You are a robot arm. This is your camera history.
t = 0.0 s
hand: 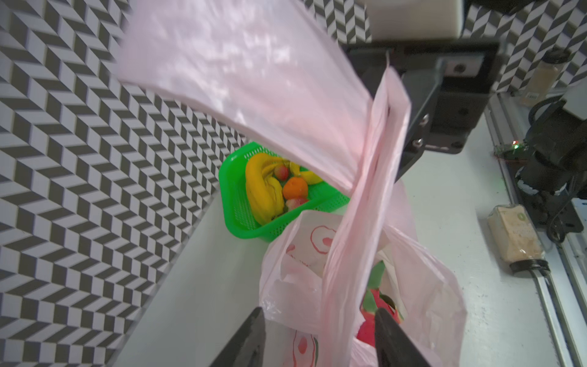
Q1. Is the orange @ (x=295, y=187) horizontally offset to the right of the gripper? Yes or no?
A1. No.

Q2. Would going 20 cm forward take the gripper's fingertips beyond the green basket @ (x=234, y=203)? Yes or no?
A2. No.

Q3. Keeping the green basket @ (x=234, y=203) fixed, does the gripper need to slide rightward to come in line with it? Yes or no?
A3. No.

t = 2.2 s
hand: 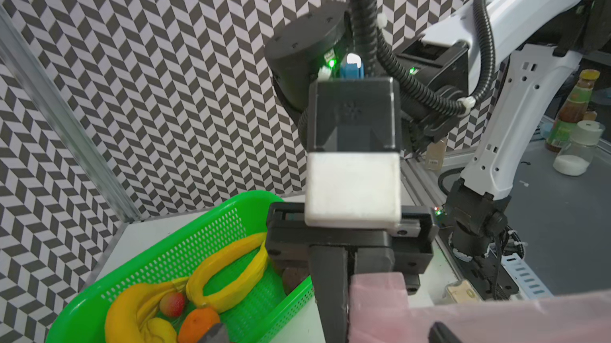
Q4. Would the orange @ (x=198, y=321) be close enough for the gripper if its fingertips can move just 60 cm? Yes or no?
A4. Yes.

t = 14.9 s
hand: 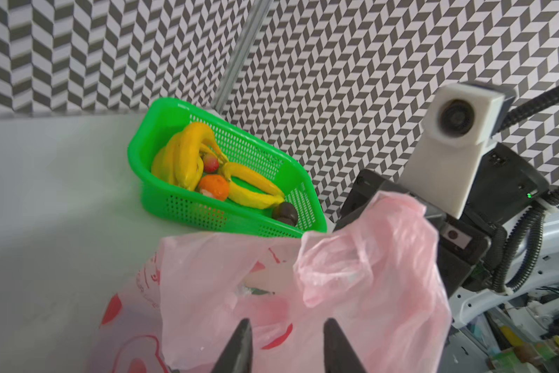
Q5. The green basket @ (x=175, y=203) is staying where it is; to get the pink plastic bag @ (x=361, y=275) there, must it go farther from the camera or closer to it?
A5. farther

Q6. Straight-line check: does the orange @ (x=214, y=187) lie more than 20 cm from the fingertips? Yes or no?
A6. Yes.

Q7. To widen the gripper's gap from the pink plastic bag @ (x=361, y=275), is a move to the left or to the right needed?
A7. left

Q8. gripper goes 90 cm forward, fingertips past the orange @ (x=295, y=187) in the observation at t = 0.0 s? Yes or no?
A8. Yes.

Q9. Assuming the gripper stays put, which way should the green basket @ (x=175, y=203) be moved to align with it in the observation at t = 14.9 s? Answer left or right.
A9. right

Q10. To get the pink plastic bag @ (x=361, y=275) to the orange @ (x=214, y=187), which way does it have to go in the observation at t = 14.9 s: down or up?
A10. up

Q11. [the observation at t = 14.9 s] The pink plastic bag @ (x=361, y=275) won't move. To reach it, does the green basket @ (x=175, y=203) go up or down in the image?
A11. down

